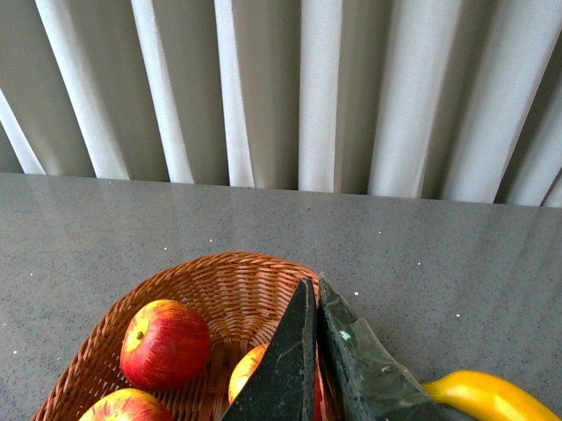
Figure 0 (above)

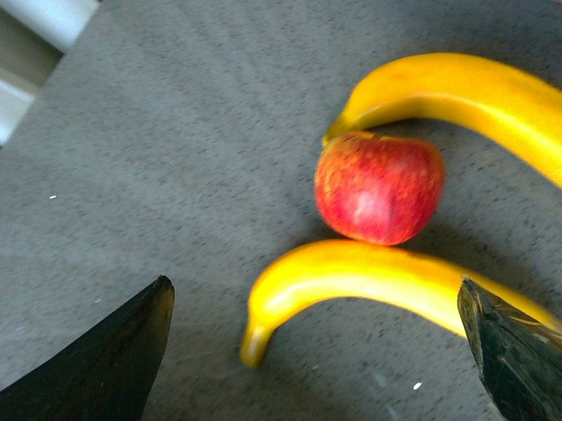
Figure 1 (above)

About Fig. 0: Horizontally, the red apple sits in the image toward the left.
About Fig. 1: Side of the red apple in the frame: right.
